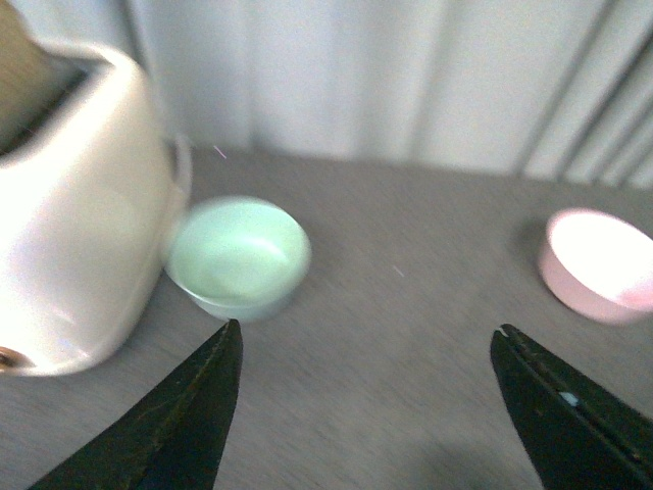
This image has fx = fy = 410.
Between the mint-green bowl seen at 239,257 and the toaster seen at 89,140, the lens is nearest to the toaster.
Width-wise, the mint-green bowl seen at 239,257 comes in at 125 mm.
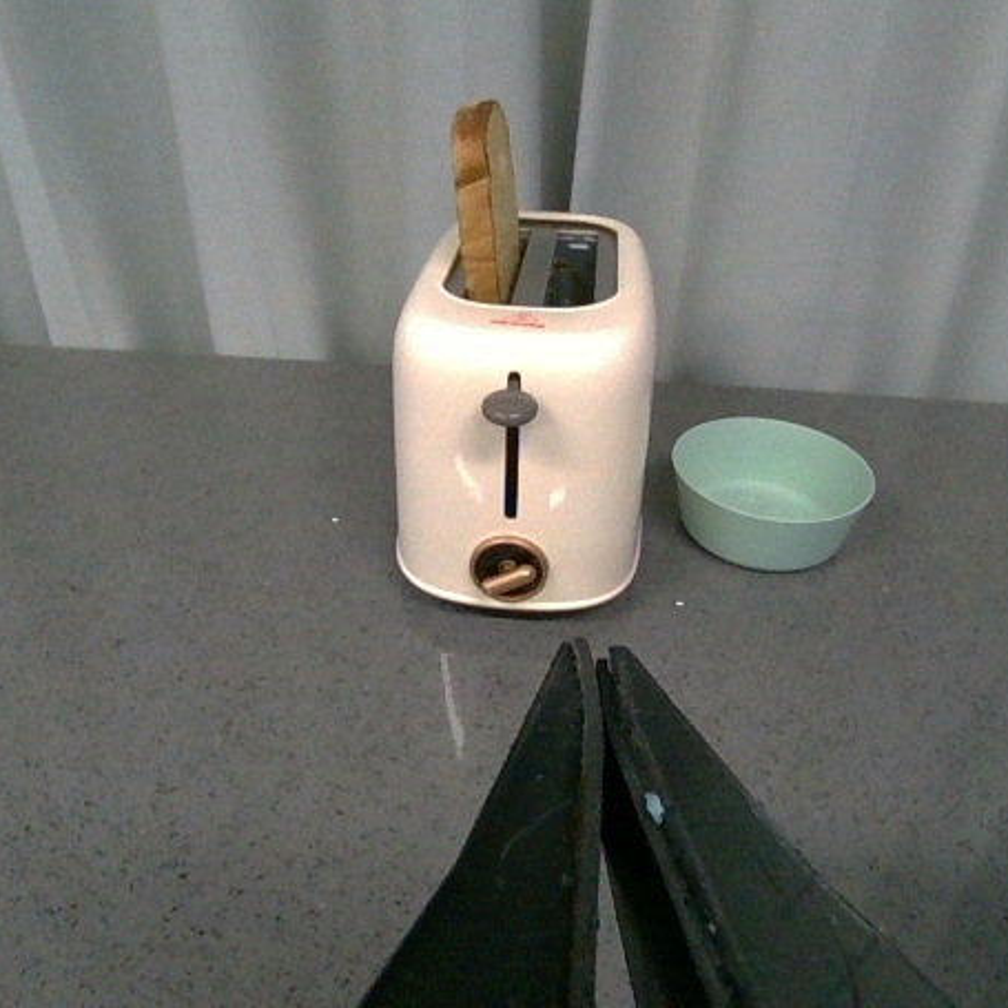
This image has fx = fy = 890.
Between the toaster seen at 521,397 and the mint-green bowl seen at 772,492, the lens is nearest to the toaster.
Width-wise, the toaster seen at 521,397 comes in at 121 mm.
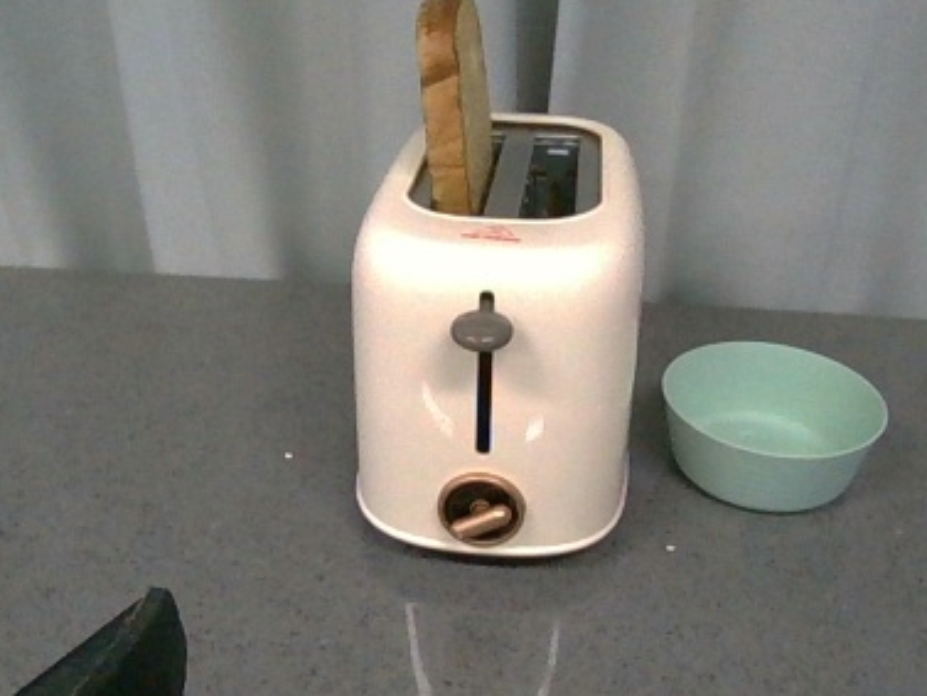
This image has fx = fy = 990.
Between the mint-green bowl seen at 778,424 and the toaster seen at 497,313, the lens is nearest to the toaster.
